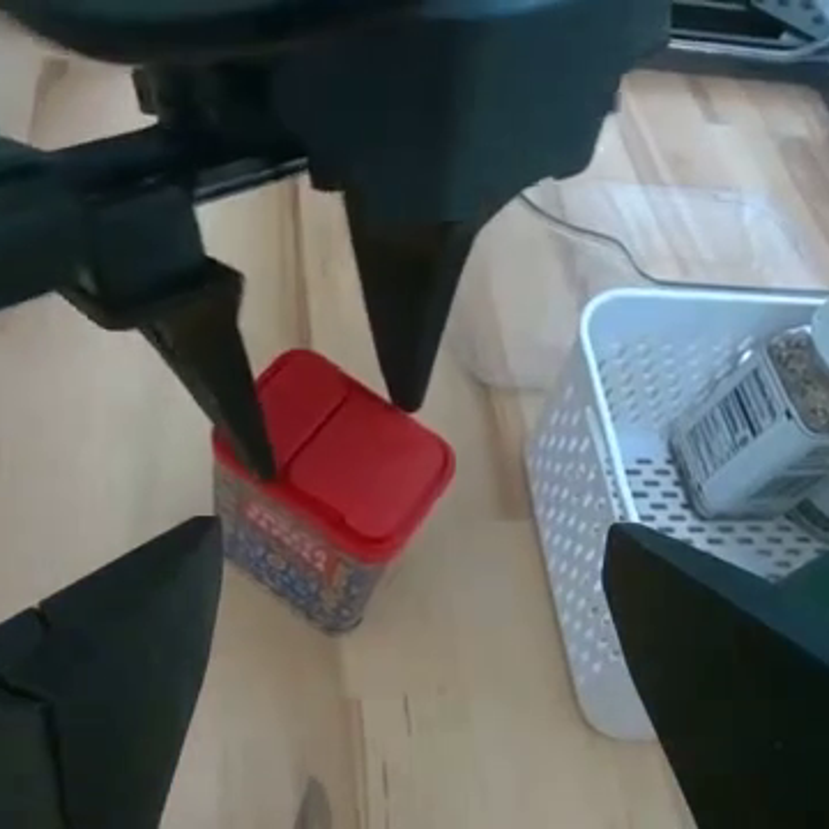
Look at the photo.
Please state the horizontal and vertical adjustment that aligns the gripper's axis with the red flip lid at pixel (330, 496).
0.018 m left, then 0.038 m down
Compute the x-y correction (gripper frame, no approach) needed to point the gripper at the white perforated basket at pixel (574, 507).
0.067 m right, then 0.068 m down
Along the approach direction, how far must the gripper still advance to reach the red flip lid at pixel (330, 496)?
0.093 m
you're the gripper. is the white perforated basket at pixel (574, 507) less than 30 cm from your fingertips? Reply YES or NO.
YES
